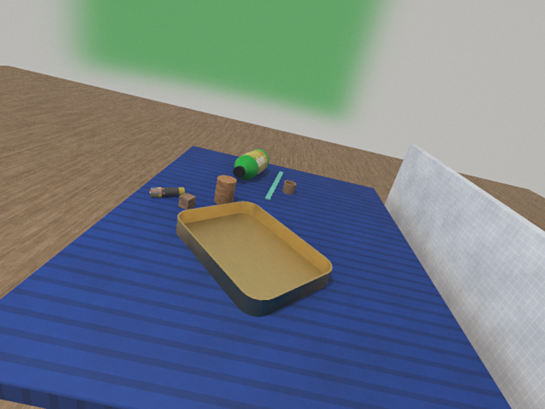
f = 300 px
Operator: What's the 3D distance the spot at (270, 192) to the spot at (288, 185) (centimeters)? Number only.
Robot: 5.3
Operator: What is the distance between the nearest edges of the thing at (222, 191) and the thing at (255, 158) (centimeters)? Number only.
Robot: 9.5
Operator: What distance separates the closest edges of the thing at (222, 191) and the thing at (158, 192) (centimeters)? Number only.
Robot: 6.6
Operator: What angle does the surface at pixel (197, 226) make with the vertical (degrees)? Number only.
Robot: 89
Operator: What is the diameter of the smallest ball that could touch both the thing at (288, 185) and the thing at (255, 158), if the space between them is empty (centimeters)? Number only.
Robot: 7.9
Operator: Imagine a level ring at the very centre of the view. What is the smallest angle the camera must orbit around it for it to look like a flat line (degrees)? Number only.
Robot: 25
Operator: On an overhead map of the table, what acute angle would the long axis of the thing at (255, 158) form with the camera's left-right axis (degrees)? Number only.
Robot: 70
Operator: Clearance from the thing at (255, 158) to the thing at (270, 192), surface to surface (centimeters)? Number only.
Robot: 4.0
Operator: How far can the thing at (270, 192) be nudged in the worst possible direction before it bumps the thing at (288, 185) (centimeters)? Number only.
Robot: 2.0
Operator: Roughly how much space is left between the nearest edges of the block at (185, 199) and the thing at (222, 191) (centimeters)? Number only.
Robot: 5.3
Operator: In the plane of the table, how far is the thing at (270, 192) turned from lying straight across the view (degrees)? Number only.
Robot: 79
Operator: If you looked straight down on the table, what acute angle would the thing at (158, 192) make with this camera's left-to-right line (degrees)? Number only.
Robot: 29
